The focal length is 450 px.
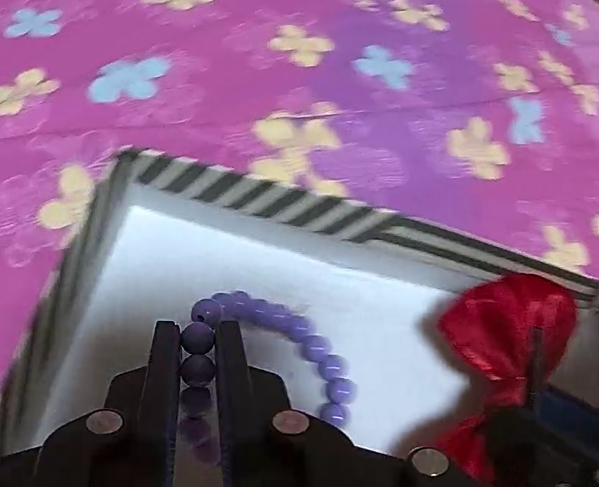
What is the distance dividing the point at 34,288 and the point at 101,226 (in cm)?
4.1

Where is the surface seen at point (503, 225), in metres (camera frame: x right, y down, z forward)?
(0.106, -0.008, 0.217)

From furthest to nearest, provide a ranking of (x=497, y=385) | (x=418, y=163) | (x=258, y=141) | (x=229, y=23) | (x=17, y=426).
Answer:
1. (x=229, y=23)
2. (x=418, y=163)
3. (x=258, y=141)
4. (x=497, y=385)
5. (x=17, y=426)

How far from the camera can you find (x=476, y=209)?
0.218 meters

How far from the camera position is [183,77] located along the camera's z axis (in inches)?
8.60

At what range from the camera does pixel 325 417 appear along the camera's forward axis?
0.149 m

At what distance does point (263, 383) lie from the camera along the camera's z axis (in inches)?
3.68

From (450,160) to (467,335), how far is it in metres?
0.101

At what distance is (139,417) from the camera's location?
8.0 centimetres

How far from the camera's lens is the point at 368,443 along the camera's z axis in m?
0.151

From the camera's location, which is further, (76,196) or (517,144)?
(517,144)

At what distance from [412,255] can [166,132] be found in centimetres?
12.1

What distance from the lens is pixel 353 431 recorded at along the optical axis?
15.2cm

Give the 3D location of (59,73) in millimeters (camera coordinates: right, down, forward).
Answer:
(-124, -91, 203)

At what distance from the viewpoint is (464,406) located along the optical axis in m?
0.166

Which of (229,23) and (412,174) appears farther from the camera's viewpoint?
(229,23)

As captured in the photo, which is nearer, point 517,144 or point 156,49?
point 156,49

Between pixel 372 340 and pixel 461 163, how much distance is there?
0.377 feet

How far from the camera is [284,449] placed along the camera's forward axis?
7.5 cm

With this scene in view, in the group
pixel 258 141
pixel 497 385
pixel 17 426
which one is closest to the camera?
pixel 17 426

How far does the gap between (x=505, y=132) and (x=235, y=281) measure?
7.62 inches

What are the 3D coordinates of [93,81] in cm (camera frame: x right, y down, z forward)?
(-10.4, -8.4, 20.5)

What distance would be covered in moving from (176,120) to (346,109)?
8.9 cm
